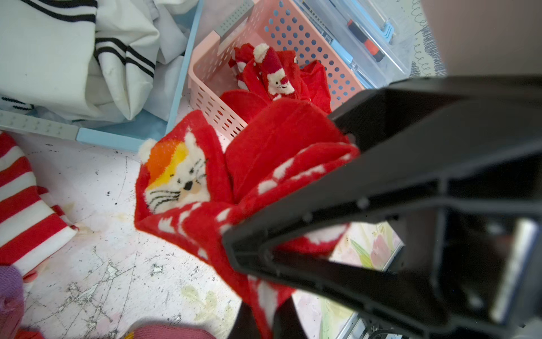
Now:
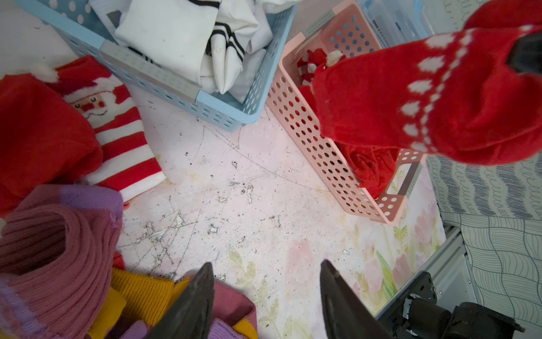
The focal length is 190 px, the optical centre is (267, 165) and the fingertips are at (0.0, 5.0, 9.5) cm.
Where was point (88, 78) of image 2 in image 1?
out of view
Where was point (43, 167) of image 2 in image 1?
out of view
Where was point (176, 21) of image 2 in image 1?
[40, 47]
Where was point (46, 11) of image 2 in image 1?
out of view
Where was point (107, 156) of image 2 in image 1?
out of view
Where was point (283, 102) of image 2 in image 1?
[213, 112]
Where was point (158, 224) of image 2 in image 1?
[85, 282]
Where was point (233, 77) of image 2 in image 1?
[141, 98]
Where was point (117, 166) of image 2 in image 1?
[2, 236]
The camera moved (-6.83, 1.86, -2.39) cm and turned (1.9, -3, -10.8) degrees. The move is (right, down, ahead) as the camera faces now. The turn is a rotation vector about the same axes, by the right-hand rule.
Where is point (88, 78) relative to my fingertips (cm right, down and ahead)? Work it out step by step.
Same point in image 1: out of view, so can't triangulate
Depth by eye ≈ 20.6 cm
Right of the camera ≈ -19.4 cm
Down from the camera ≈ -8.8 cm
From the fingertips = (right, down, depth) − fingertips = (-19.4, -8.8, 20.6) − (0.0, 5.0, 9.5) = (-19.4, -13.8, 11.1) cm
Between the fingers? no
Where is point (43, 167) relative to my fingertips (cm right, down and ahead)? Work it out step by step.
Same point in image 1: out of view, so can't triangulate
Depth by eye ≈ 15.9 cm
Right of the camera = (x − centre x) × depth ÷ focal length = (43 − 267) × 15.9 ÷ 190 = -18.7 cm
Down from the camera = (y − centre y) × depth ÷ focal length = (167 − 165) × 15.9 ÷ 190 = 0.2 cm
From the fingertips = (right, down, depth) − fingertips = (-18.7, 0.2, 15.9) − (0.0, 5.0, 9.5) = (-18.7, -4.8, 6.4) cm
Between the fingers? no
